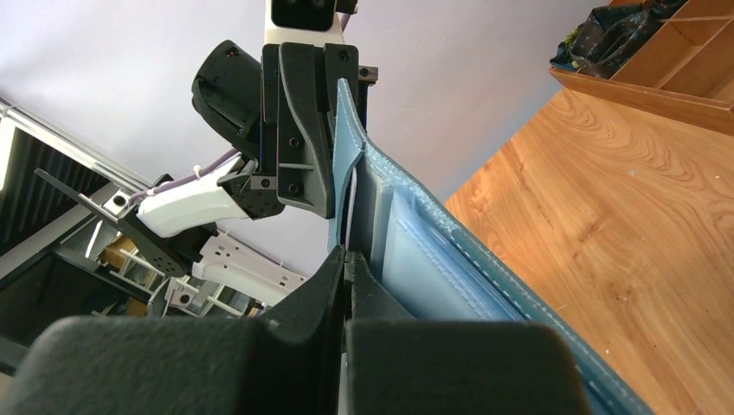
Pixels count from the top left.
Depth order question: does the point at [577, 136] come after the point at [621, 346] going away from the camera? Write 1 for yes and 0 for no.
1

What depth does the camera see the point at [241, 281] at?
54.3 centimeters

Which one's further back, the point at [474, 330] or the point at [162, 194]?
The point at [162, 194]

